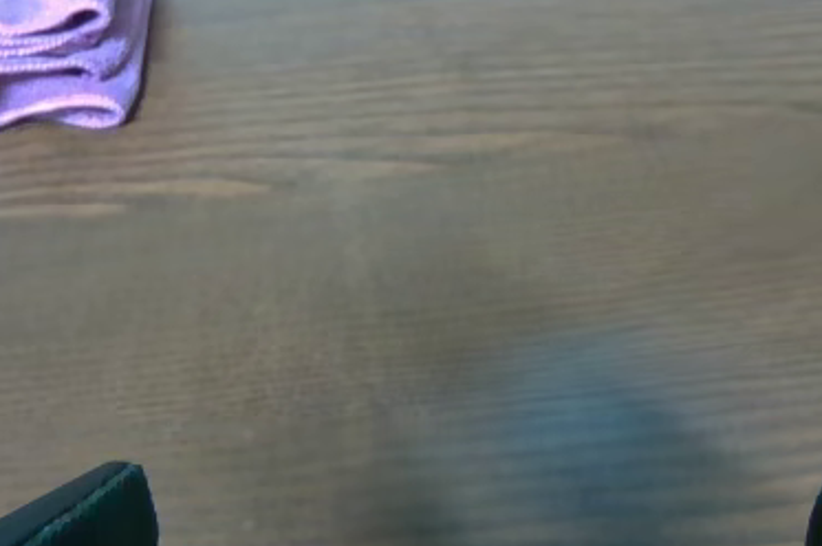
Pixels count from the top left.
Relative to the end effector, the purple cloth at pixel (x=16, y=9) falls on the left.
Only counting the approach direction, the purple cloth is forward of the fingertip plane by 11 inches.
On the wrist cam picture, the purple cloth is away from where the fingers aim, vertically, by 1 inch up.
